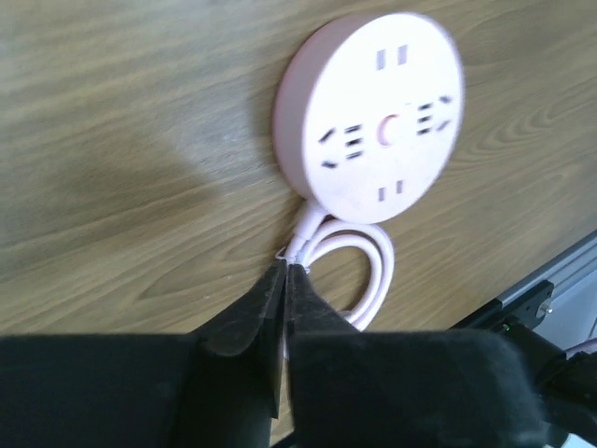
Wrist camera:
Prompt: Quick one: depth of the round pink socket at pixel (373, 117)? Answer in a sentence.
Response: The distance between the lens and the round pink socket at pixel (373, 117) is 16.8 centimetres.

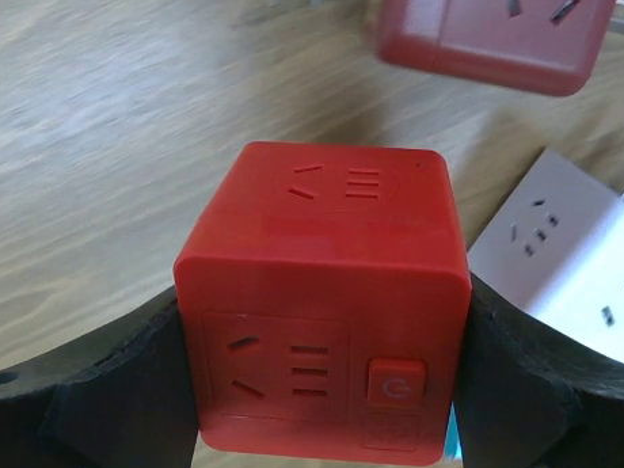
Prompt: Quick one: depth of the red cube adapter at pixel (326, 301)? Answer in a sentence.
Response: The distance between the lens and the red cube adapter at pixel (326, 301) is 10.6 centimetres.

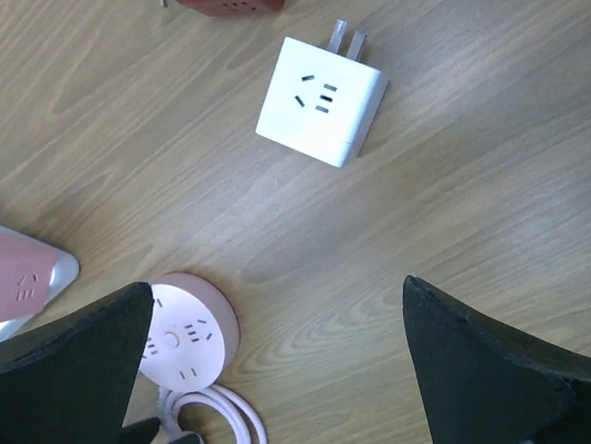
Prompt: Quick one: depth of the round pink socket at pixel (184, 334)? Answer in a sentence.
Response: The distance between the lens and the round pink socket at pixel (184, 334) is 35.4 centimetres.

